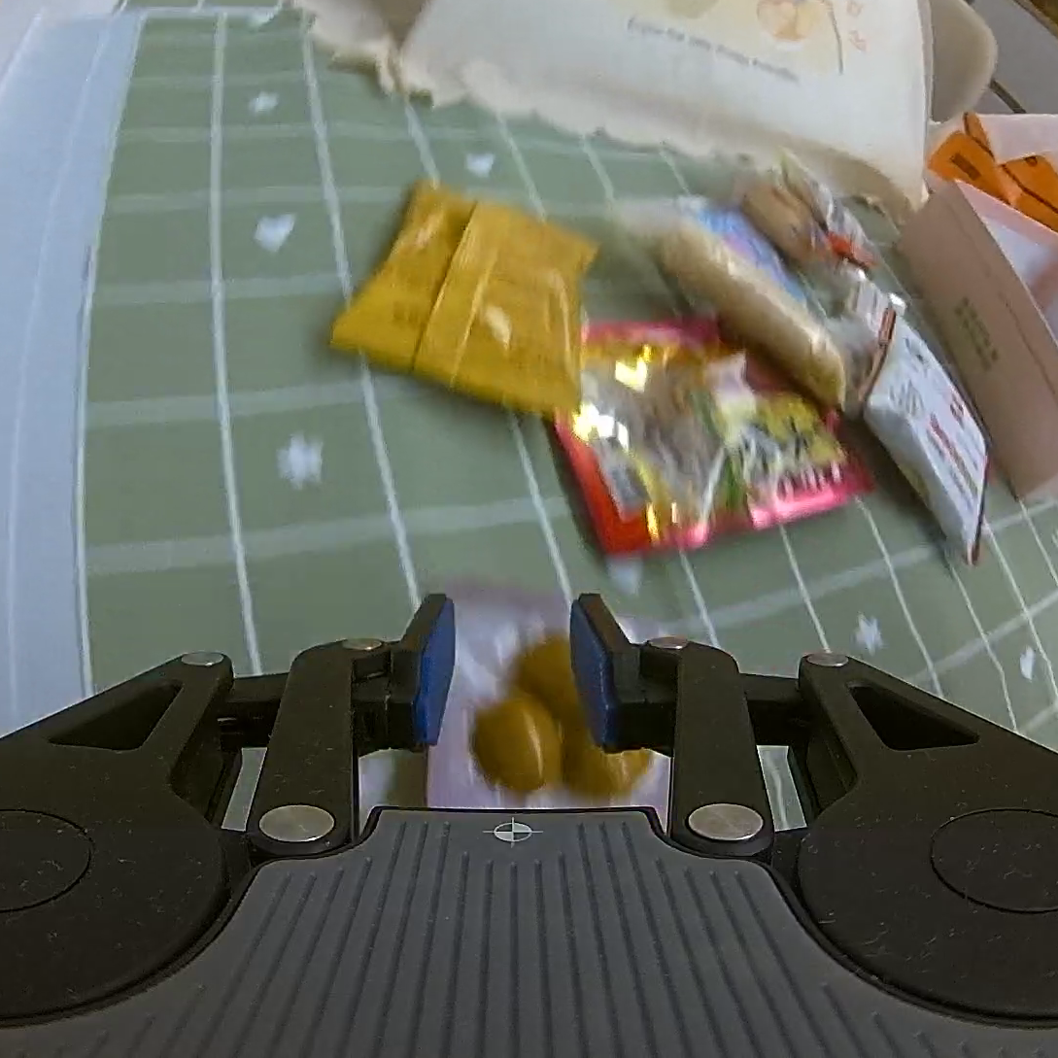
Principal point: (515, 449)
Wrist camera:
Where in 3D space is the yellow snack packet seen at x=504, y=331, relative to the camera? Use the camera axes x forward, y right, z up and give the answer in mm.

[242, -2, 35]

